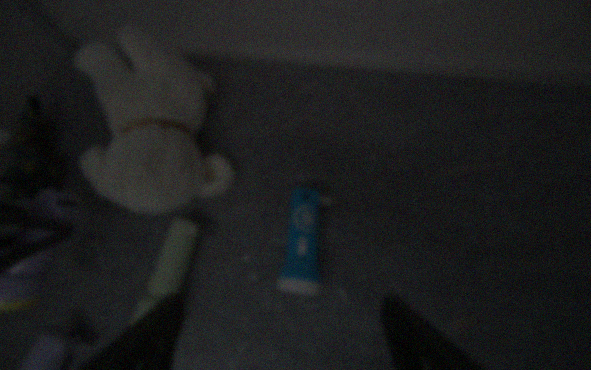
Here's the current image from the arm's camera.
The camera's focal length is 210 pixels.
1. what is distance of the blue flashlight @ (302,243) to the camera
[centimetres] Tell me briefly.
I'd estimate 23.4 centimetres.
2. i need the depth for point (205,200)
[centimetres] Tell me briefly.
About 30.9 centimetres from the camera.
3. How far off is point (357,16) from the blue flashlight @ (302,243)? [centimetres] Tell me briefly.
Around 33.6 centimetres, point to point.
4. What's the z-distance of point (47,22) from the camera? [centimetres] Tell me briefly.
Approximately 49.3 centimetres.
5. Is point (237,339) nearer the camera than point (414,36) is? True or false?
true
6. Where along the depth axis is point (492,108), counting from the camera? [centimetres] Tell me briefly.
About 29.8 centimetres.
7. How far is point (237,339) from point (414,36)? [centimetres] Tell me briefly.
~47.4 centimetres
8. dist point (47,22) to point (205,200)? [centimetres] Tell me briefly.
approx 61.8 centimetres
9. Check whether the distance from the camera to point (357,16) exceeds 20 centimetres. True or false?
true
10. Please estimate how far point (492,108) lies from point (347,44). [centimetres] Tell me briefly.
23.8 centimetres
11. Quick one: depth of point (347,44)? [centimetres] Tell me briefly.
Roughly 36.5 centimetres from the viewpoint.
